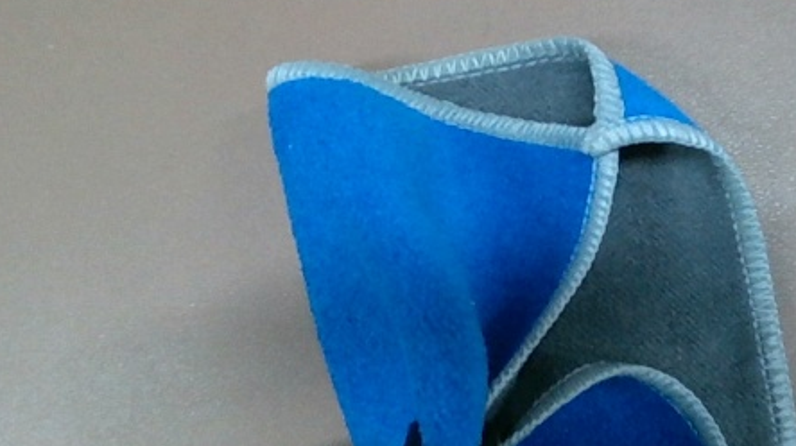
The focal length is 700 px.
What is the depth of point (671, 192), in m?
0.182
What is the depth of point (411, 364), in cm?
14.5
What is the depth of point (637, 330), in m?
0.183
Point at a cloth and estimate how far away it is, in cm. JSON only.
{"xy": [535, 255], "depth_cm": 16.5}
